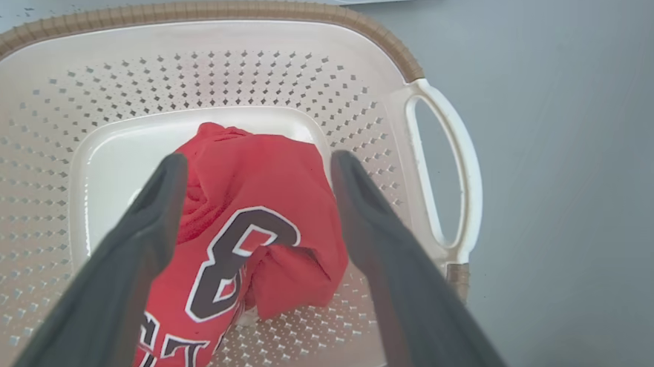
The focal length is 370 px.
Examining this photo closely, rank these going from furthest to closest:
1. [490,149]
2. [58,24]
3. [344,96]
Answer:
[490,149], [344,96], [58,24]

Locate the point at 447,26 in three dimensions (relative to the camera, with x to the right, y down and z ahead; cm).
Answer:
(14.0, -18.6, 44.1)

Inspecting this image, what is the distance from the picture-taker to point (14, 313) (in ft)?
0.661

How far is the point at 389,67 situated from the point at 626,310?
40.4cm

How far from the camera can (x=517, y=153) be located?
448 mm

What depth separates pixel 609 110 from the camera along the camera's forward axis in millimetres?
485

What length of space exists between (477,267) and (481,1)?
1.030ft

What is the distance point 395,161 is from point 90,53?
0.795ft

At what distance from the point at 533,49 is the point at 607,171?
0.166 metres

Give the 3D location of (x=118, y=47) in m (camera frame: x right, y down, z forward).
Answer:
(-0.142, -0.092, 0.224)

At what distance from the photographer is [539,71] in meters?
0.468

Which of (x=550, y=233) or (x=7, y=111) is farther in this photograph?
(x=550, y=233)

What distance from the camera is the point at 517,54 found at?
1.517ft

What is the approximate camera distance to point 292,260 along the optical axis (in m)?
0.289

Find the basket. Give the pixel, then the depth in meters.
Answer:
(182, 10), 0.213 meters

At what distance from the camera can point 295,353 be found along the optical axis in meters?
0.263

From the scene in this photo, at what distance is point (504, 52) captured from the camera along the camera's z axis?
1.500ft
